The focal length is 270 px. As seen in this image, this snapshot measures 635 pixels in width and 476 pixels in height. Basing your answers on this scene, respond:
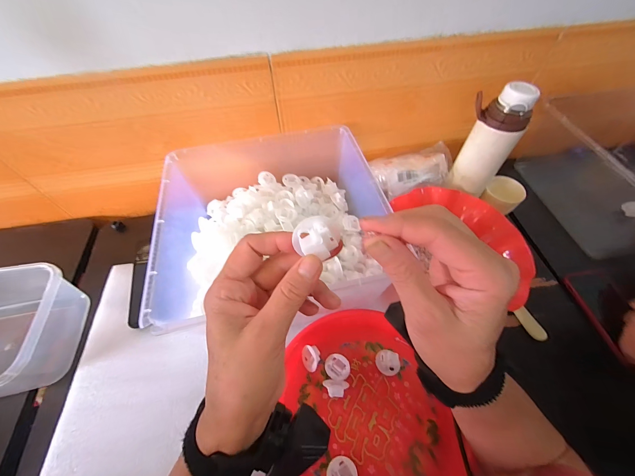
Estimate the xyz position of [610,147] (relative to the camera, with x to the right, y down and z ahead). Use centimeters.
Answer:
(69.9, -21.7, 63.9)

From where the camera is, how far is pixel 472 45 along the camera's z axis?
0.405 meters

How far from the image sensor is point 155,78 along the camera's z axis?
377 millimetres

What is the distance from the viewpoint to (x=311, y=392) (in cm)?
35.2

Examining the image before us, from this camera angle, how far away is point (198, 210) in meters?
0.484

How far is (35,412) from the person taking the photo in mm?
366

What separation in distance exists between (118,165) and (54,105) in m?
0.121

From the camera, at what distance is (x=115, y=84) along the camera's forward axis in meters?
0.373

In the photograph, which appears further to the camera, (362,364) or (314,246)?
(362,364)

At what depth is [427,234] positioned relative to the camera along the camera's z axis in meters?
0.152

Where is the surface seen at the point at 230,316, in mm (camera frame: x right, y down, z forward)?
(-56, 51, 172)

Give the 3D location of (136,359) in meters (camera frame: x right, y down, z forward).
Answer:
(-0.264, 0.178, 0.390)

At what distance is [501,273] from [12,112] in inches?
24.15

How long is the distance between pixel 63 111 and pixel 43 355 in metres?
0.360

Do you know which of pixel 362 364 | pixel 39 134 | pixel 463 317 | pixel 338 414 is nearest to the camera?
pixel 463 317

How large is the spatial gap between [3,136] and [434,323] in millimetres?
628

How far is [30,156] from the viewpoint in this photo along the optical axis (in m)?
0.441

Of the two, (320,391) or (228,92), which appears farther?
(228,92)

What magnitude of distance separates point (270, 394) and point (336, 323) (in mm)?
217

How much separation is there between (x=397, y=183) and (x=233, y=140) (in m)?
0.299

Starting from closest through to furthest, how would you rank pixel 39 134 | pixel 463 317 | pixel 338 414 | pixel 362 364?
pixel 463 317, pixel 338 414, pixel 362 364, pixel 39 134

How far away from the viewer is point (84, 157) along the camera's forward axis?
1.535 feet

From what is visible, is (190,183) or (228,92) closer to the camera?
(228,92)
